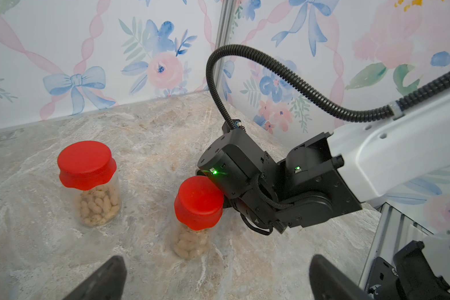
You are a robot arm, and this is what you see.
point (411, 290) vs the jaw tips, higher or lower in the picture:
lower
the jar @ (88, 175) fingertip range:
0.24 m
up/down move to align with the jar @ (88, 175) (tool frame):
down by 0.05 m
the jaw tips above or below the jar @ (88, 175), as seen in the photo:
below
